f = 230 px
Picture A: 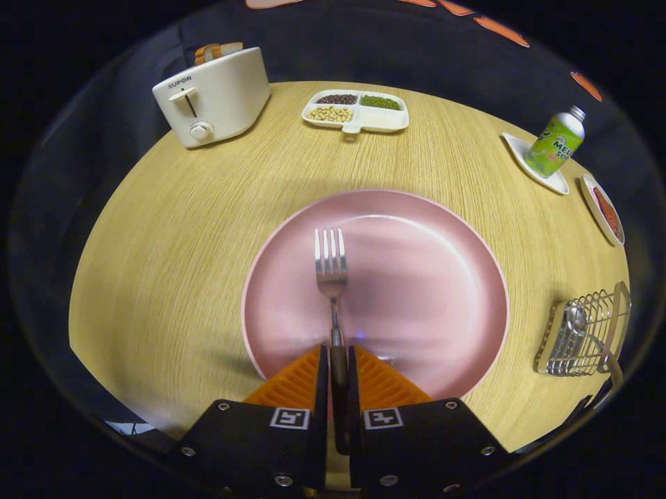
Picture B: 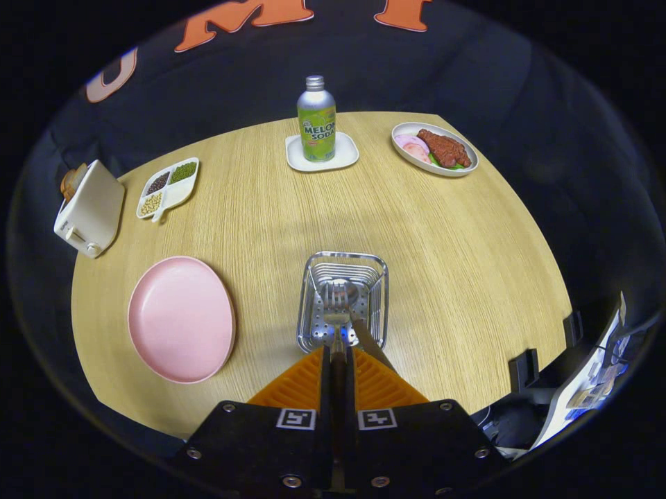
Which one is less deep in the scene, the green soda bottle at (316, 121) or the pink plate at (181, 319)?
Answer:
the pink plate
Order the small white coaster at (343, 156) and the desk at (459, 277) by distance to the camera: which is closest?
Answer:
the desk
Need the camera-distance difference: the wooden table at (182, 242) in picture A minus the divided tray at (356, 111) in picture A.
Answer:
approx. -7.1 centimeters
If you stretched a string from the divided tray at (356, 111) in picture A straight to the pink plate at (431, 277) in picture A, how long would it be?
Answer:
approx. 28.7 centimeters
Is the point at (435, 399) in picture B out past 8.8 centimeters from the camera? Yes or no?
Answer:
yes
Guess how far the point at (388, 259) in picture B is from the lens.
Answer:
approx. 30.9 centimeters
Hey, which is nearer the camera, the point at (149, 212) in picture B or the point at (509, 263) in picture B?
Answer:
the point at (509, 263) in picture B
